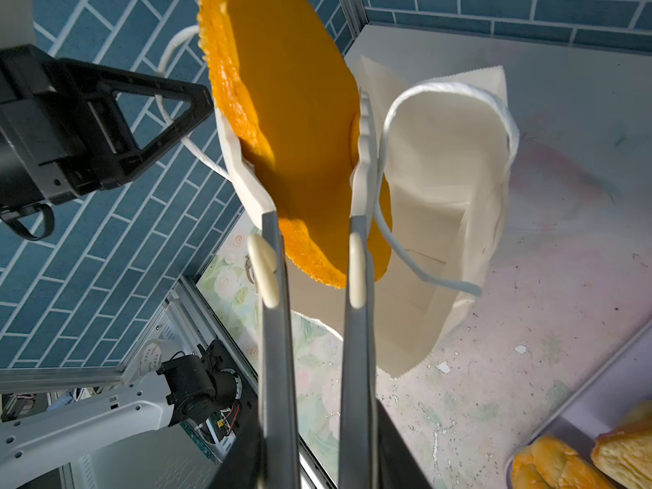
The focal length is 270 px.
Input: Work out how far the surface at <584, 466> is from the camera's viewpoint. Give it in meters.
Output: 0.272 meters
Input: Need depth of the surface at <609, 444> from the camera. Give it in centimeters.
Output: 24.9 centimeters
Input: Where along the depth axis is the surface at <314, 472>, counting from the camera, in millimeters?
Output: 414 millimeters
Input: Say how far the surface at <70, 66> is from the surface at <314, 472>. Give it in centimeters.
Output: 51.3 centimeters
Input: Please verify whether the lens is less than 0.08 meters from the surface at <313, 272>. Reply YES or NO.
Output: NO
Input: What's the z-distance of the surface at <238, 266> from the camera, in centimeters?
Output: 61.8 centimeters
